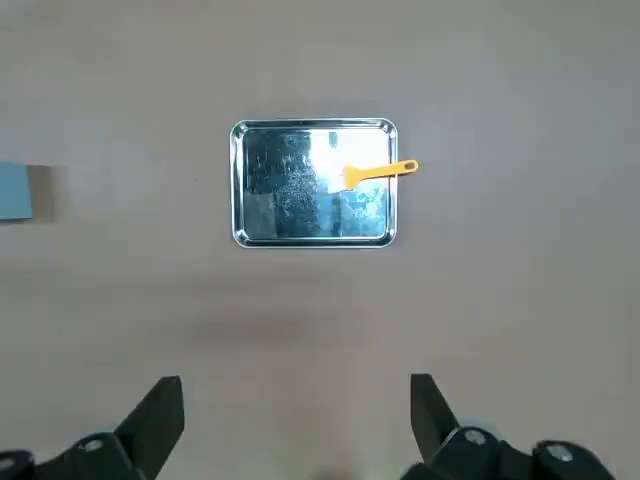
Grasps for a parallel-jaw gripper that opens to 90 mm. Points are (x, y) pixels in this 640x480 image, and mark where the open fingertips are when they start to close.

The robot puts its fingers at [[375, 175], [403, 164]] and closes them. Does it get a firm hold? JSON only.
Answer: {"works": false, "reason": "too_narrow"}

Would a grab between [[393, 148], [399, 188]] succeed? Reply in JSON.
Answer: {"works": true}

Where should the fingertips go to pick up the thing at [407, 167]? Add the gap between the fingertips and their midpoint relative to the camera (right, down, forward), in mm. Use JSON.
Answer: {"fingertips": [[389, 157], [392, 181]], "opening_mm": 40, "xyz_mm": [113, -116, 626]}

